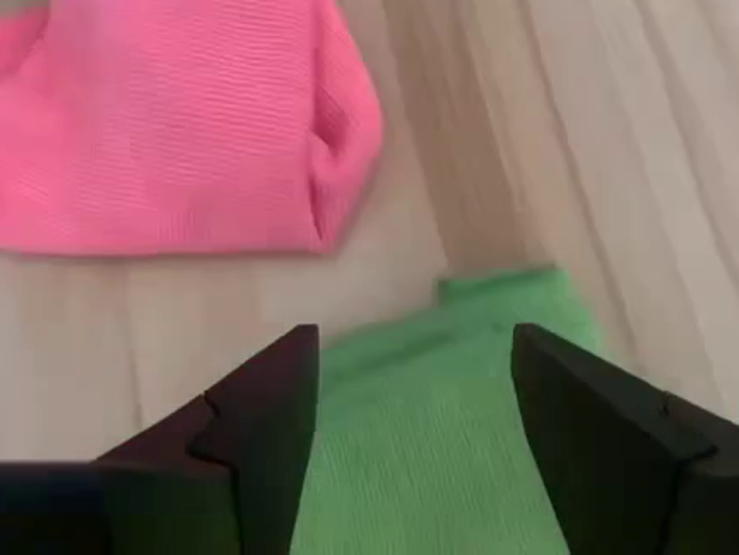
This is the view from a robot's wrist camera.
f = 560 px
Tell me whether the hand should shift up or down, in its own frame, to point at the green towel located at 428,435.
For pointing at the green towel located at 428,435, the required vertical shift in the gripper's own frame is down.

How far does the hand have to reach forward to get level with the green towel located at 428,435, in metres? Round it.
The green towel located at 428,435 lies ahead of the gripper tips, along the gripper axis, by 0.05 metres.

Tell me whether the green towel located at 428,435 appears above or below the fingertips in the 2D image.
In the 2D image, the green towel located at 428,435 is below the fingertips.

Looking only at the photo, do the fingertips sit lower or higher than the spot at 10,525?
In the photo, the fingertips appear higher than the spot at 10,525.

